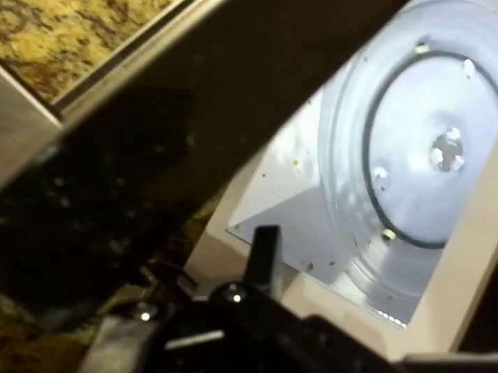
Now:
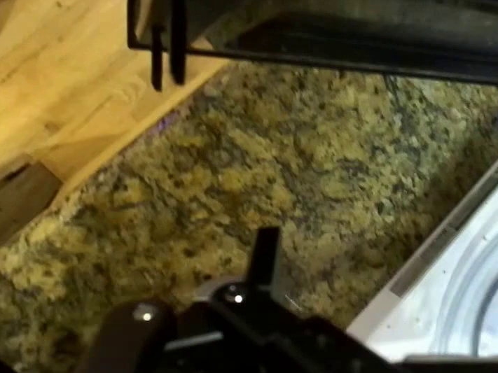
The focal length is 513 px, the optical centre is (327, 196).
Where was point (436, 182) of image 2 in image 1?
hidden
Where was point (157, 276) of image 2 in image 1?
out of view
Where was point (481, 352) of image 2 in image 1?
[379, 190]
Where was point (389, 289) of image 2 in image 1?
hidden
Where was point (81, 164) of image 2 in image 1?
out of view
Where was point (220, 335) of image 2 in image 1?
on the gripper
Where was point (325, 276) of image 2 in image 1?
hidden
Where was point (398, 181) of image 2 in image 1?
hidden
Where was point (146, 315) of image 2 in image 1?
on the gripper
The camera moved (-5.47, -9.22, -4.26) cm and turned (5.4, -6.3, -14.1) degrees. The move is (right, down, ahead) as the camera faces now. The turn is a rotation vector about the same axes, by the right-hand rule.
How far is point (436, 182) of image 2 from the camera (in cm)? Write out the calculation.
Same point in image 1: hidden, so can't triangulate
Estimated depth ≈ 48.3 cm
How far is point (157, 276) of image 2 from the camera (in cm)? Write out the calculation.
Same point in image 1: out of view, so can't triangulate
Estimated depth ≈ 39.8 cm
